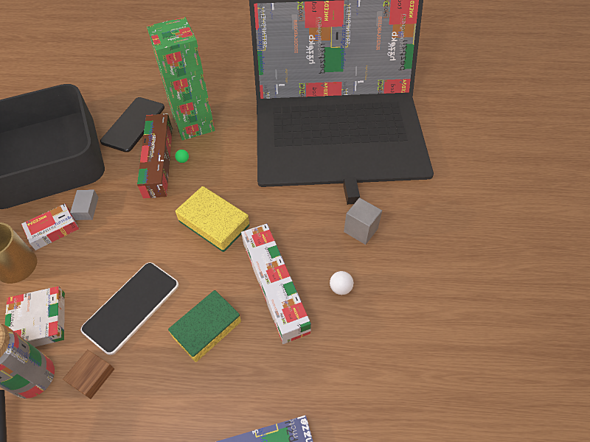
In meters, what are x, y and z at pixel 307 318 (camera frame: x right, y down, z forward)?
(0.018, 0.144, 0.711)

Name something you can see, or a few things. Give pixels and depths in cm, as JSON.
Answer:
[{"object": "block", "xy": [84, 205], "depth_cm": 85.5}, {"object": "box", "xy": [276, 284], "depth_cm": 74.3}, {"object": "ball", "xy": [181, 156], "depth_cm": 92.0}, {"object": "sponge", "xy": [205, 325], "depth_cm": 71.8}]

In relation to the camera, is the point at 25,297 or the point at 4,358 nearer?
the point at 4,358

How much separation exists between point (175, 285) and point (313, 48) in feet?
1.756

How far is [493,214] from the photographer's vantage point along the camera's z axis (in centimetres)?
86.4

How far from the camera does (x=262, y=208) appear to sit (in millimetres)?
877

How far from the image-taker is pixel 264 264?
764 millimetres

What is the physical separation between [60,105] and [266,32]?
1.478 ft

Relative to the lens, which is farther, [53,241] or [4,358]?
[53,241]

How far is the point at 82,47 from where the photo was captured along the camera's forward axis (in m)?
1.151

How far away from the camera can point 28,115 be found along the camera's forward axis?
3.216ft

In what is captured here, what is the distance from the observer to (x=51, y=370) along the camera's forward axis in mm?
695

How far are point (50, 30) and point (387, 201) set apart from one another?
93.9 cm

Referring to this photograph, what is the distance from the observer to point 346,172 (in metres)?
0.908

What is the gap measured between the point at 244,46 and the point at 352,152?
420mm

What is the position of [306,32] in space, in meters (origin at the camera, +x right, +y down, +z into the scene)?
(0.022, -0.369, 0.943)

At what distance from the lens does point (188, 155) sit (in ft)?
3.055
